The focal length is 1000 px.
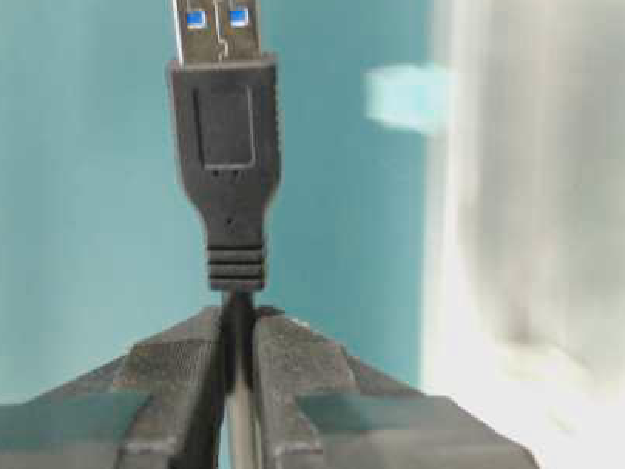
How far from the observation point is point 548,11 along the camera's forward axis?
0.715 feet

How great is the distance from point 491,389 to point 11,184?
120mm

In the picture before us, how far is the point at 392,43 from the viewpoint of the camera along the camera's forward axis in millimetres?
232

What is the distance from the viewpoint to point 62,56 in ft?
0.737

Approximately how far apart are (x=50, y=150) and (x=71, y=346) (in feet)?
0.157

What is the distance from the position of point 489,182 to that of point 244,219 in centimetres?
8.3

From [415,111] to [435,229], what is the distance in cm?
2.8

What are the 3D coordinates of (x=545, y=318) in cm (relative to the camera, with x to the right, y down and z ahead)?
(5.2, 1.9, 22.9)

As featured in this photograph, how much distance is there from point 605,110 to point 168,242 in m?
0.102

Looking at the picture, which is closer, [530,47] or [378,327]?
[530,47]

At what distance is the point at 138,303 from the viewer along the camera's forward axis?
0.240m

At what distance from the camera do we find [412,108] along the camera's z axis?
0.235 metres

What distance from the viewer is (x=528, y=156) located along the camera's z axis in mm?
221

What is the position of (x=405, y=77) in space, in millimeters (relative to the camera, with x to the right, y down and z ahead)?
(21, -36, 234)

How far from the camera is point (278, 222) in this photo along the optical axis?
23.9 centimetres

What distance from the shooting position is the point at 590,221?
0.226 m

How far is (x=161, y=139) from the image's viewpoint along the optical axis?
232 millimetres

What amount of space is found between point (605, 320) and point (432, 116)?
61mm

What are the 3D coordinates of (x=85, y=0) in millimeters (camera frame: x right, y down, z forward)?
(-50, -52, 223)
